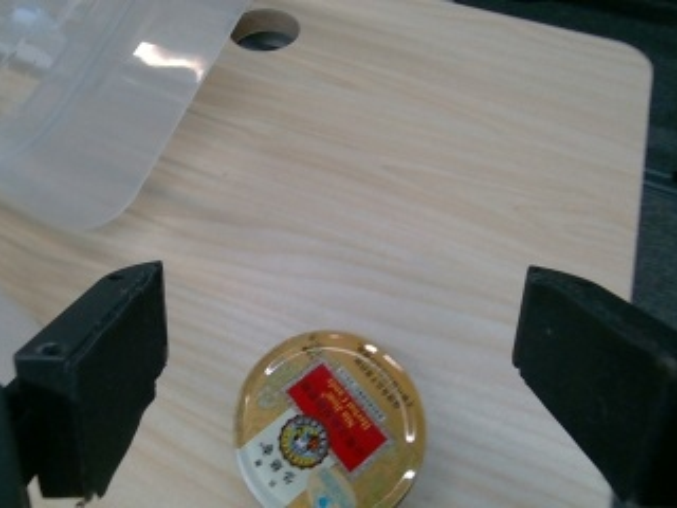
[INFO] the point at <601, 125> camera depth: 29 centimetres
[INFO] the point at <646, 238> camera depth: 107 centimetres
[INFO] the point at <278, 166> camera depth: 26 centimetres
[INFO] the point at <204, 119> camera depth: 27 centimetres
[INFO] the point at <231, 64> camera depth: 30 centimetres
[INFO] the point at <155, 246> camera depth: 22 centimetres
